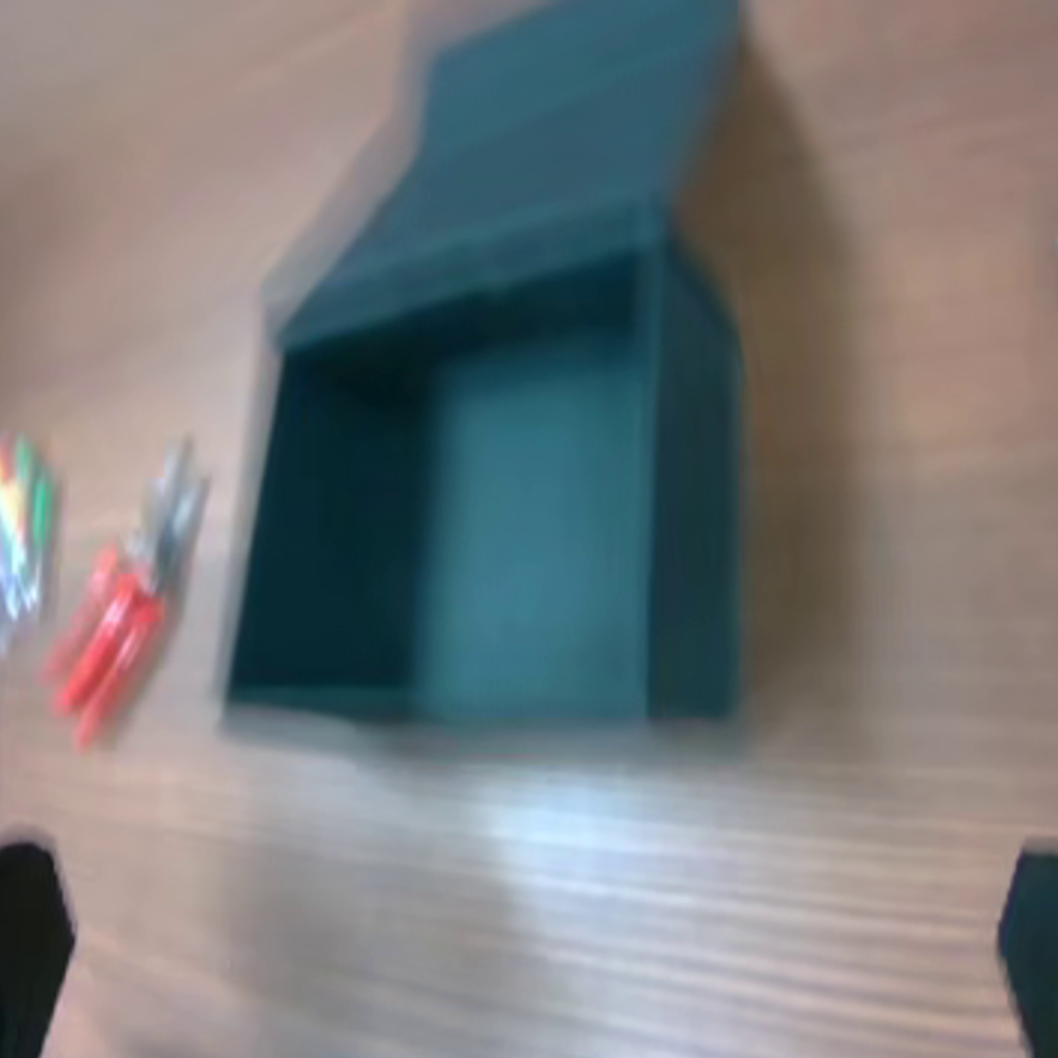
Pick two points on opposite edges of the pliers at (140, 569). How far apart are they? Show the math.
Real size ≈ 16.6 cm
Endpoints: (71, 715), (190, 467)
Apparent size = √((190 - 71)² + (715 - 467)²) = 275 px
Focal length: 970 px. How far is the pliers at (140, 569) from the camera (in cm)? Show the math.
Distance from the camera = focal length · real size / apparent size = 970 · 16.6 / 275 = 58.6 cm
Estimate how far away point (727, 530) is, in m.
0.376
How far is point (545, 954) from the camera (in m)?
0.383
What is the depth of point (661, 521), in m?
0.327
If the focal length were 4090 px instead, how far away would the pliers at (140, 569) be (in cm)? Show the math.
Distance from the camera = focal length · real size / apparent size = 4090 · 16.6 / 275 = 246.9 cm
